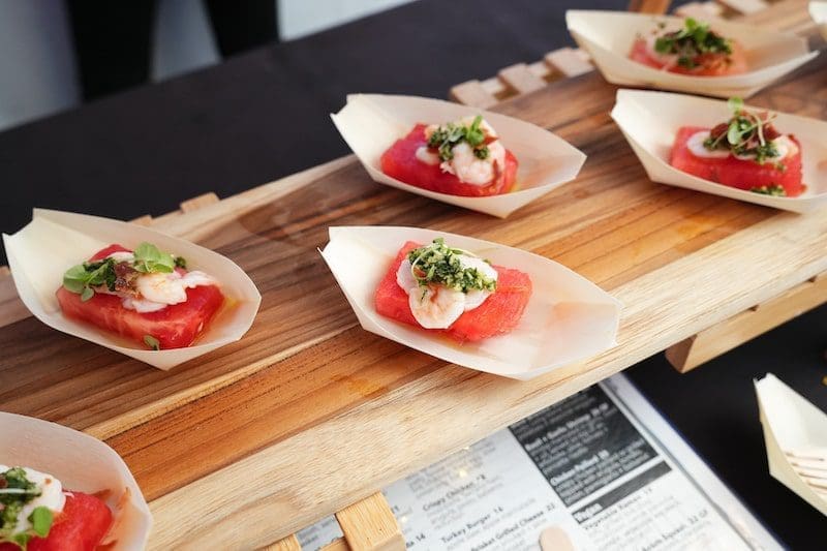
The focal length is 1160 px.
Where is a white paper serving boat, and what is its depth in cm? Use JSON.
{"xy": [510, 355], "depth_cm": 46.0}
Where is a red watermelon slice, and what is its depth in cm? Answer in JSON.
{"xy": [471, 319], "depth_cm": 45.3}
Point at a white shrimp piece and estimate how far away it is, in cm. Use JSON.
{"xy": [436, 306], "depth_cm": 45.1}
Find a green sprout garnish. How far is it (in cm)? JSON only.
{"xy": [111, 275], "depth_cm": 45.5}
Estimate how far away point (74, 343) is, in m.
0.47
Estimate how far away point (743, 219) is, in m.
0.52
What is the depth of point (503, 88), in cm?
61.6
